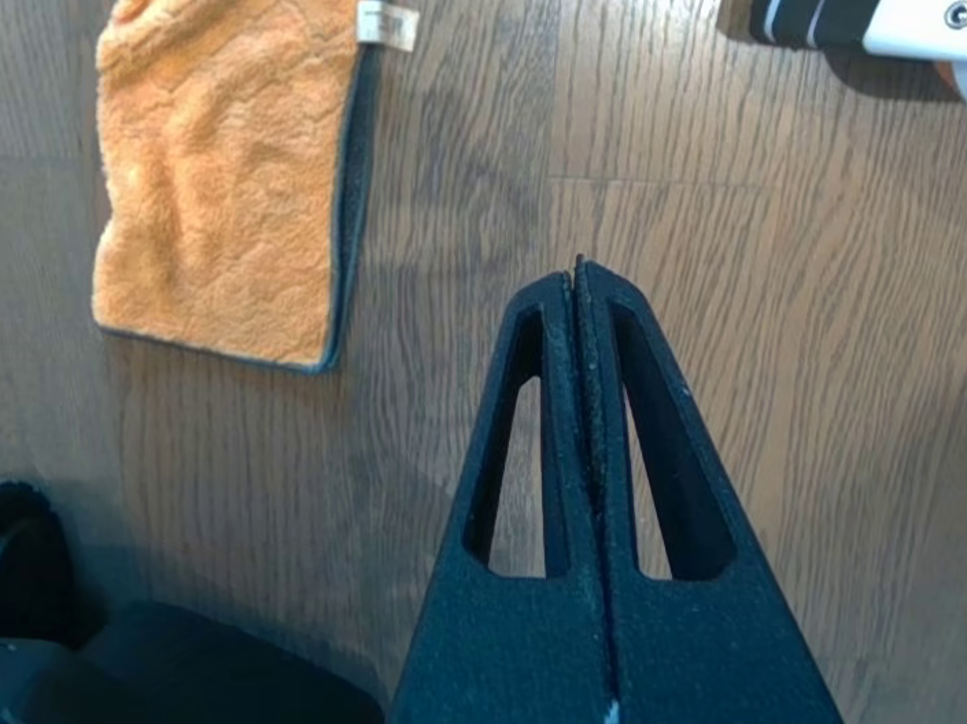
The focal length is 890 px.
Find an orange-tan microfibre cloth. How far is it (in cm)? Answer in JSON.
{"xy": [233, 63], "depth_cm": 44.4}
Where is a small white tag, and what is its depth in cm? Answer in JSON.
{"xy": [386, 22], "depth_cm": 43.6}
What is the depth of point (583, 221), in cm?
48.0
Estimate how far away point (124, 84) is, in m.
0.450
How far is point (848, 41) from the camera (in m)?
0.354
